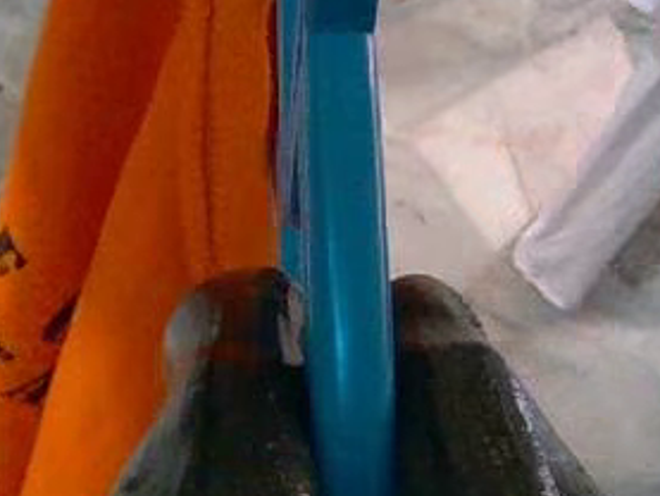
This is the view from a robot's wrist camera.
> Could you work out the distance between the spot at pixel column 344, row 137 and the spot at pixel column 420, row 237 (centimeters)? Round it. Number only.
87
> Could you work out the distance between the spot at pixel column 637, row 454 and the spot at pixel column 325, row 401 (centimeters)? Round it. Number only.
86
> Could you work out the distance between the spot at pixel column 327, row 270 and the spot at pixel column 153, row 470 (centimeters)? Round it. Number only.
2
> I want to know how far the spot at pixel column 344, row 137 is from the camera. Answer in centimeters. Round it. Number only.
8
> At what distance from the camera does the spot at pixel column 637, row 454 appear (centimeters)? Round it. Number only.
87
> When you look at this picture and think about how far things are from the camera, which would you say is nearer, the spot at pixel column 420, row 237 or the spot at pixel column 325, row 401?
spot at pixel column 325, row 401
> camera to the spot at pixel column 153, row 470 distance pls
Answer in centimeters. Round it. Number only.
6
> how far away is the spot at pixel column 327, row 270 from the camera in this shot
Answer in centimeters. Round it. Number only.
8
